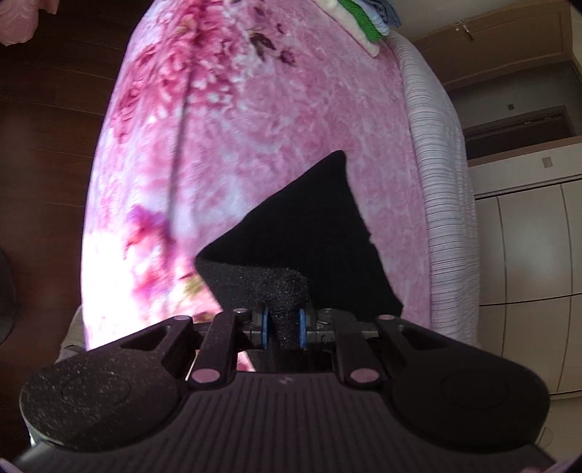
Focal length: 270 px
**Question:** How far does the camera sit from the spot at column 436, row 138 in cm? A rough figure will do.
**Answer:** 78

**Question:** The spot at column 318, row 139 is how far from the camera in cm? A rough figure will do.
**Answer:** 44

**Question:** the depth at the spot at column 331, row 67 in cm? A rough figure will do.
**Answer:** 52

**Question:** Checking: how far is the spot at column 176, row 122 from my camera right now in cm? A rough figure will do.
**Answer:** 26

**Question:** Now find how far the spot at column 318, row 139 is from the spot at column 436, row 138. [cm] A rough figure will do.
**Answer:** 60

